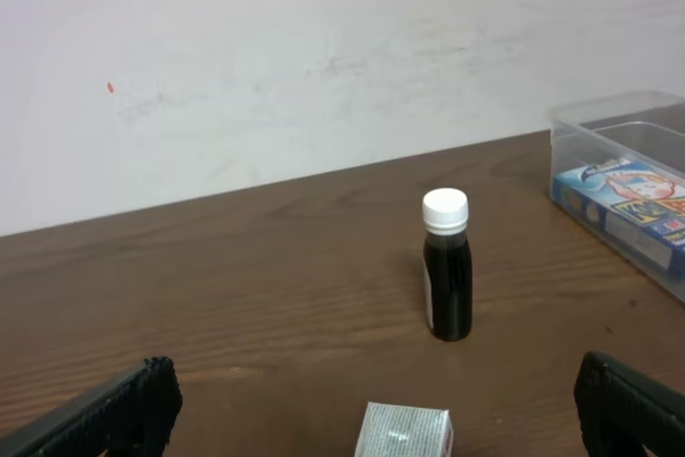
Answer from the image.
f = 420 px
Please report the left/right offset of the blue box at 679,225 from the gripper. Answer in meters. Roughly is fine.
It comes to 0.24 m right.
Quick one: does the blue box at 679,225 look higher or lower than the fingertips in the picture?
The blue box at 679,225 is higher in the picture.
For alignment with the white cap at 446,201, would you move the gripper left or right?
The answer is right.
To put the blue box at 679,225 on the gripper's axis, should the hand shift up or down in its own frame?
Move down.
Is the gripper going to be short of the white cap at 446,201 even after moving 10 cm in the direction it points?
yes
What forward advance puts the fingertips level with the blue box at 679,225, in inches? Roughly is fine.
8 in more.
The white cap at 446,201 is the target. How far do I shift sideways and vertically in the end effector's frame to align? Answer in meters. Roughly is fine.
Go 0.05 m right and 0.03 m down.
